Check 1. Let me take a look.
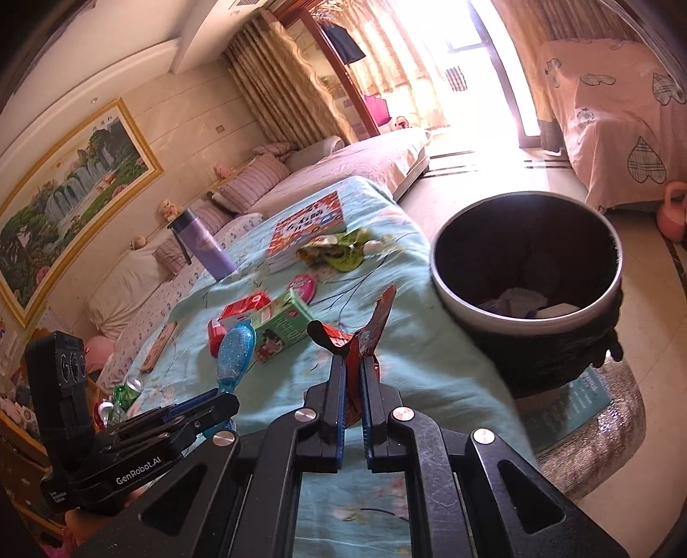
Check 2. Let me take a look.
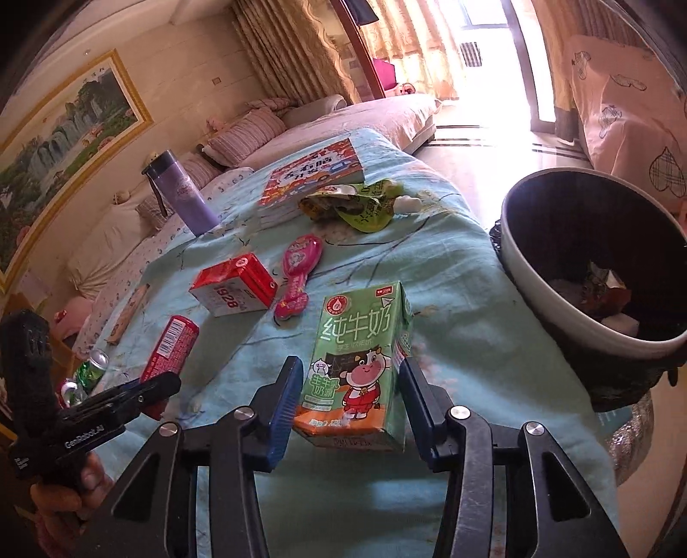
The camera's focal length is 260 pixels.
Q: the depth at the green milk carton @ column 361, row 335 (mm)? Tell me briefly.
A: I'd say 127 millimeters.
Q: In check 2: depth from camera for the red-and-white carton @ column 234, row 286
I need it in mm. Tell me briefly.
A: It's 226 millimeters away.
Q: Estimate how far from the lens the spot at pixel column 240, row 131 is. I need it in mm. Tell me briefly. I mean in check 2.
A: About 1764 millimeters.
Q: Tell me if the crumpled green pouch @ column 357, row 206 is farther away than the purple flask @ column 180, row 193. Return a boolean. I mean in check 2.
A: False
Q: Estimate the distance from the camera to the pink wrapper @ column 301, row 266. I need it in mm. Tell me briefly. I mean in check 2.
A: 246 millimeters, roughly.
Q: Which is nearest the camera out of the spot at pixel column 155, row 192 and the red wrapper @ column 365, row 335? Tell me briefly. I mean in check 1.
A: I'd say the red wrapper @ column 365, row 335.
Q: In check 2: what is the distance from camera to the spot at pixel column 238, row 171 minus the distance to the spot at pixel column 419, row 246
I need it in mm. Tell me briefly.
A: Roughly 1333 millimeters farther from the camera.
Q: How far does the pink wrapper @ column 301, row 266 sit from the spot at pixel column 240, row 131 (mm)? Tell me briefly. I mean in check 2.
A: 2192 millimeters or so.
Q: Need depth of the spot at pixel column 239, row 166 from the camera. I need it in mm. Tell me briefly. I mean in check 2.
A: Estimated at 1738 millimeters.
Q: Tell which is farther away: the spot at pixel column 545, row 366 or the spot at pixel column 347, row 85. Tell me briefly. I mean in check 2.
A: Probably the spot at pixel column 347, row 85.
